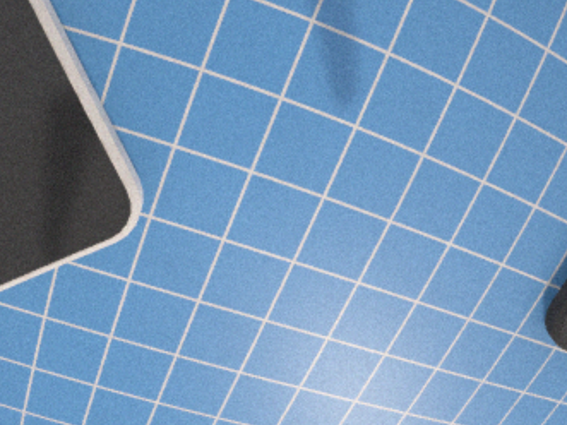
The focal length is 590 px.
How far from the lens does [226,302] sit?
14.5 cm

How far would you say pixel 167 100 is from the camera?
0.123 meters

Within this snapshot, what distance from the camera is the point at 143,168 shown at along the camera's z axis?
128 mm

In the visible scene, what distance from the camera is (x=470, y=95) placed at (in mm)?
131

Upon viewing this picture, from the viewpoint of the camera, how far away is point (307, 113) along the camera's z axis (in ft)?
0.421

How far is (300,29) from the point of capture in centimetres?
12.1

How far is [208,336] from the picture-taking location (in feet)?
0.488
